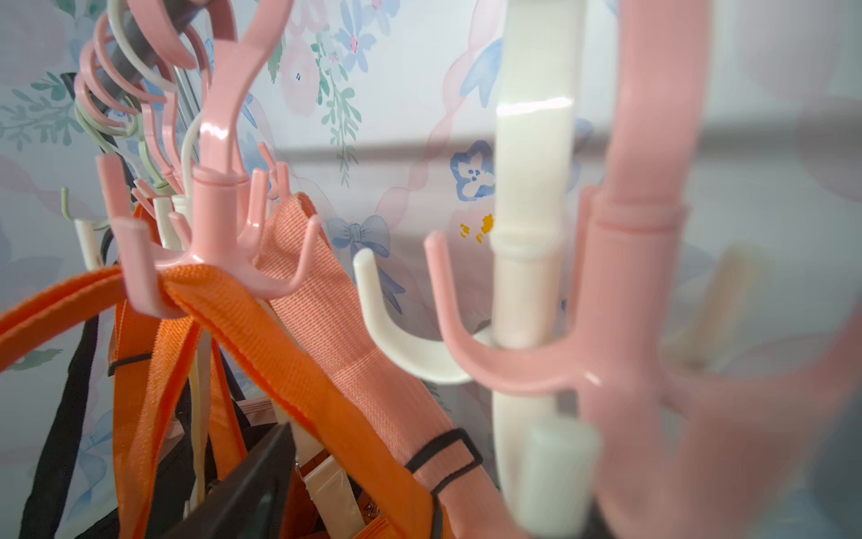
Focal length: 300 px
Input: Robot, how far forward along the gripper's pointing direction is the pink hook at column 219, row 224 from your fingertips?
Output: 2.6 cm
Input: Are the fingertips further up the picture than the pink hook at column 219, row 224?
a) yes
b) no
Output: b
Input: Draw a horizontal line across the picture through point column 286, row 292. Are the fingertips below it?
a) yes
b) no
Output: a
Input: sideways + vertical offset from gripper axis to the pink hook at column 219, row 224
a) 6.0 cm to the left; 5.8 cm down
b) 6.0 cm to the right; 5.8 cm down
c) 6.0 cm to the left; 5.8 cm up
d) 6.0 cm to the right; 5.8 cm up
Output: c
